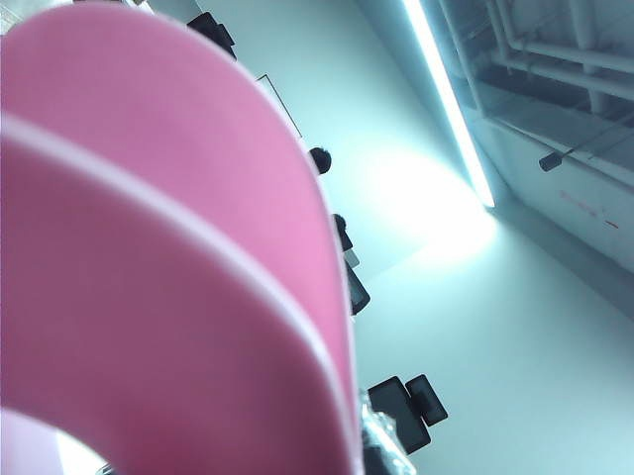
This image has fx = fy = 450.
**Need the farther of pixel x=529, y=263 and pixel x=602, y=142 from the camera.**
pixel x=529, y=263

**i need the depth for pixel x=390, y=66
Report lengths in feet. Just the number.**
14.2

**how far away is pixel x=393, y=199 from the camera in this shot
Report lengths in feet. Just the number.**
15.4

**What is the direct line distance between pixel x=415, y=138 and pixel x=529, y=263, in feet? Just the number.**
5.3

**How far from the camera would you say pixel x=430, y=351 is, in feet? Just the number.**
12.4

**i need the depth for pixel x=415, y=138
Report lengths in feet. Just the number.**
14.9

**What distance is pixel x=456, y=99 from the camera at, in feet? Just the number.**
13.4

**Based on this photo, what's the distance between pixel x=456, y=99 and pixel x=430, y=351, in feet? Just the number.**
7.4

